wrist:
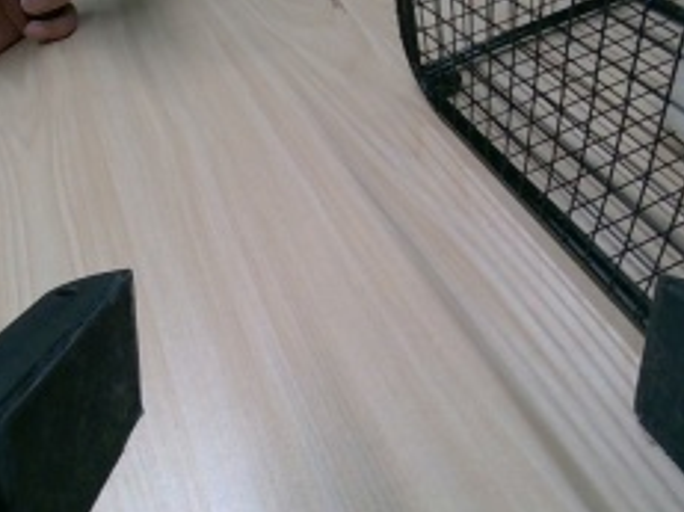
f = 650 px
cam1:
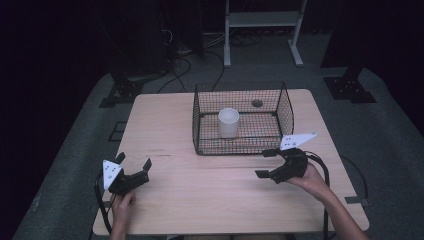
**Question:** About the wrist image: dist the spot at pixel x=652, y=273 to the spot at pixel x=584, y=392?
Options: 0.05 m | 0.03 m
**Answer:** 0.05 m

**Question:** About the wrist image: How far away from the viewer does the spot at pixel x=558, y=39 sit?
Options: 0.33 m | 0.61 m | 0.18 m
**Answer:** 0.33 m

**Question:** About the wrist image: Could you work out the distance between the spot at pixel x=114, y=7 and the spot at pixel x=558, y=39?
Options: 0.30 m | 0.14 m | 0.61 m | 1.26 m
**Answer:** 0.30 m

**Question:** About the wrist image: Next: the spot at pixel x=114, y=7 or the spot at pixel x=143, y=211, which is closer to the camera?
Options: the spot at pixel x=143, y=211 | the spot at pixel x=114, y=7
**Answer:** the spot at pixel x=143, y=211

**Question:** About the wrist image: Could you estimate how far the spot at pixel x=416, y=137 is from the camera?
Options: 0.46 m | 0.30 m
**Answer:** 0.30 m

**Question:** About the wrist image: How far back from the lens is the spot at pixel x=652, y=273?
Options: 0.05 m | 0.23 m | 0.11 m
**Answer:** 0.23 m

